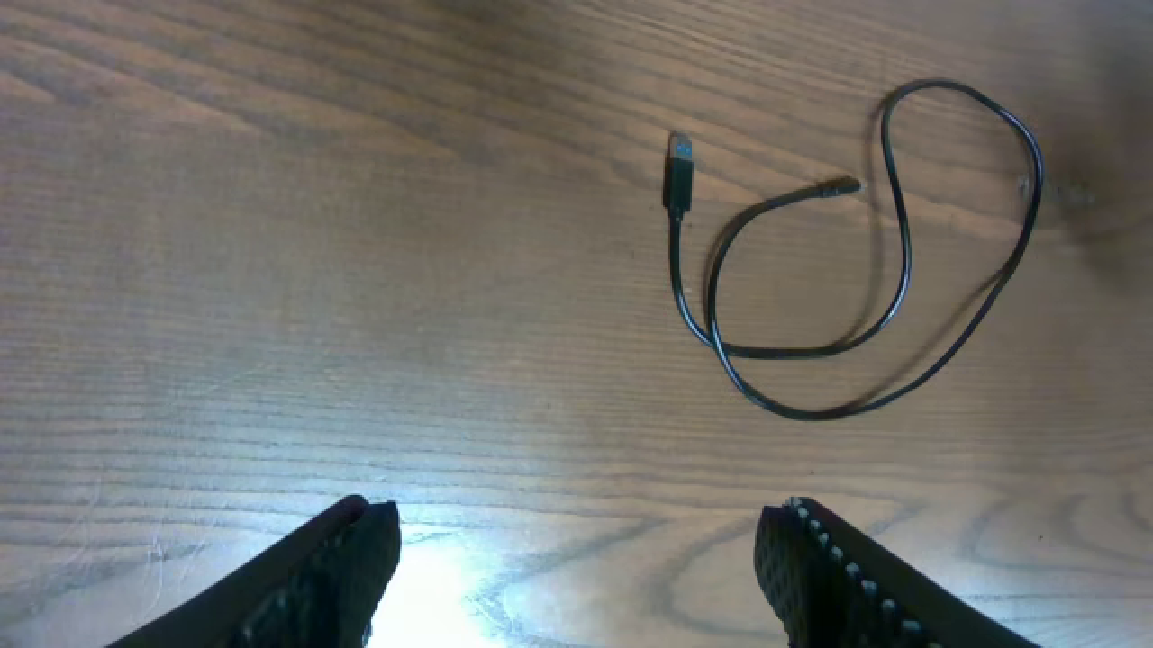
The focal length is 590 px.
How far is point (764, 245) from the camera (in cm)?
34.1
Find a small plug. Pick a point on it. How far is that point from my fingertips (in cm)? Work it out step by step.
Where the fingertips would meet: pixel (575, 532), depth: about 9.5 cm
Small plug: pixel (678, 161), depth: about 31.9 cm
Ahead = object depth - fingertip depth = 31.9 - 9.5 = 22.4 cm
Right of the fingertips: about 5.4 cm
Down from the fingertips: about -12.3 cm
Distance = sqrt(ahead^2 + right^2 + down^2) = sqrt(22.4^2 + 5.4^2 + (-12.3)^2) = 26.1 cm
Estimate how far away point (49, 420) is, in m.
0.232
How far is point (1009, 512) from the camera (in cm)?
41.2
